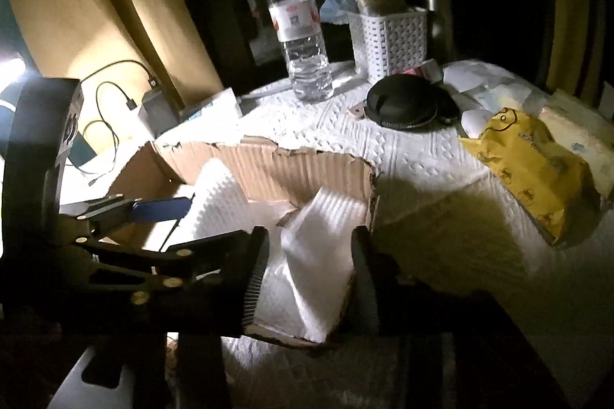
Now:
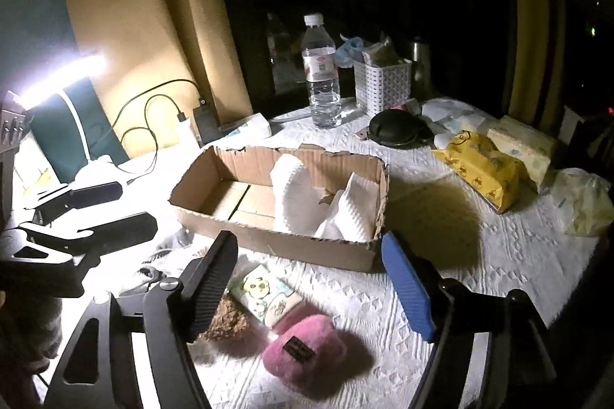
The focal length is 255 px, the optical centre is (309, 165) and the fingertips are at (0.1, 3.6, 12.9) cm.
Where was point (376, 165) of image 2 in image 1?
[360, 171]
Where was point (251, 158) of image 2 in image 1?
[190, 156]
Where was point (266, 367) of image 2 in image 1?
out of view
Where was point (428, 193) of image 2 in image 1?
[452, 209]
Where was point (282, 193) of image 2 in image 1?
[193, 225]
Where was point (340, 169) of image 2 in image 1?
[304, 176]
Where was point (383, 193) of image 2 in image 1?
[368, 219]
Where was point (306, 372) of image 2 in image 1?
out of view
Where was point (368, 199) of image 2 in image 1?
[343, 230]
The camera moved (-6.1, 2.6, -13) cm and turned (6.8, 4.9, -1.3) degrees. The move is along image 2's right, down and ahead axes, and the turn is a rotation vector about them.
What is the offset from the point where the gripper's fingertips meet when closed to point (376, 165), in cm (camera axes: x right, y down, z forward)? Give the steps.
Same point in image 1: (360, 171)
Lens distortion: small
Corrected for the turn = (360, 171) rotated by (-6.8, -4.9, 1.3) degrees = (338, 202)
Disparity in x = 338 − 376 = -38 px
Pixels from centre = 338 − 309 = 29 px
Depth = (focal length × move right − pixels from centre × move ahead) ÷ disparity = (255 × (-6.1) − 29 × (-13)) ÷ (-38) = (-1555.5 − (-377)) ÷ (-38) = -1178.5 ÷ (-38) = 31.0 cm
Right of the camera = (x − centre x) × depth ÷ focal length = (376 − 309) × 31.0 ÷ 255 = 8.1 cm
Down from the camera = (y − centre y) × depth ÷ focal length = (165 − 165) × 31.0 ÷ 255 = 0.0 cm
From the fingertips = (right, down, depth) − fingertips = (8.1, 0.0, 31.0) − (0.1, 3.6, 12.9) = (8.0, -3.6, 18.1) cm
If I closed now, would that point be between the fingertips? no
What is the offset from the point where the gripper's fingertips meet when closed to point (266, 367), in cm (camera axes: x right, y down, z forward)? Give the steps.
Same point in image 1: out of view, so can't triangulate
Depth by eye ≈ 16.7 cm
Right of the camera ≈ -3.8 cm
Down from the camera ≈ 17.6 cm
From the fingertips = (right, down, depth) − fingertips = (-3.8, 17.6, 16.7) − (0.1, 3.6, 12.9) = (-3.9, 14.0, 3.8) cm
If I closed now, would that point be between the fingertips? no
